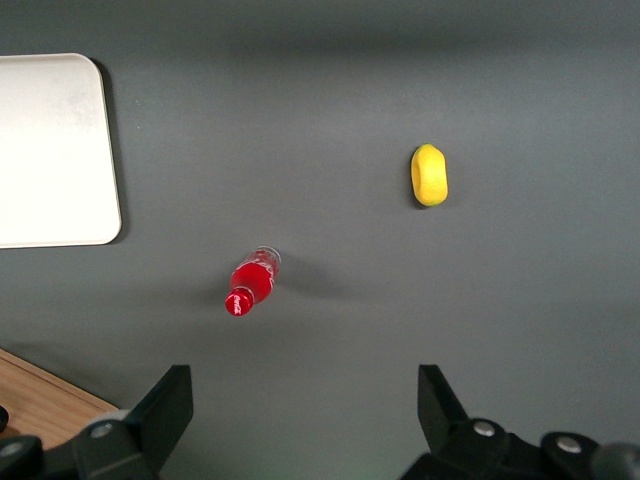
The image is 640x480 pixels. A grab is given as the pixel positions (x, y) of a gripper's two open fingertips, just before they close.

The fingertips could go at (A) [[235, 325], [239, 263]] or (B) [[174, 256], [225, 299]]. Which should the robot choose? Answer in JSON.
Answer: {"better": "A", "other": "finger_hits_object"}

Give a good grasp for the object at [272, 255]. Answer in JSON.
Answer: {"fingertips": [[230, 267], [263, 318]]}

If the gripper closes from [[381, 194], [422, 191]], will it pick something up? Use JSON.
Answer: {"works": false, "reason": "finger_hits_object"}

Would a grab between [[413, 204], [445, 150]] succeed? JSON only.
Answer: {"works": true}

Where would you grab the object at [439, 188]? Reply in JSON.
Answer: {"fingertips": [[406, 177], [448, 172]]}

